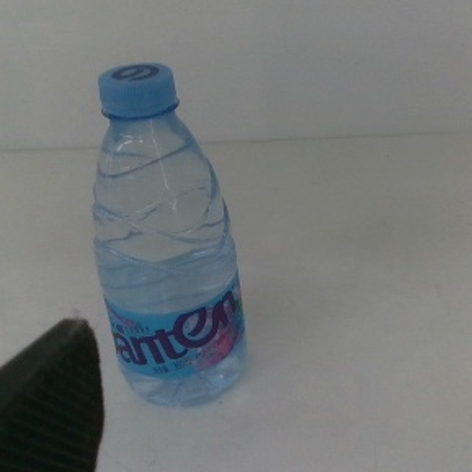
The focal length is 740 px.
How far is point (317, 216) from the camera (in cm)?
53.1
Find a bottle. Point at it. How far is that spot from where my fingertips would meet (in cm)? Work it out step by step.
Where the fingertips would meet: pixel (320, 381), depth ≈ 11.9 cm
Bottle: pixel (164, 244), depth ≈ 32.4 cm
Ahead = object depth − fingertip depth = 32.4 − 11.9 = 20.5 cm
Right of the fingertips ≈ -5.6 cm
Down from the fingertips ≈ -0.5 cm
Straight-line distance = √(ahead² + right² + down²) = √(20.5² + (-5.6)² + (-0.5)²) = 21.3 cm
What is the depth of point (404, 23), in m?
0.601
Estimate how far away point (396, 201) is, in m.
0.546
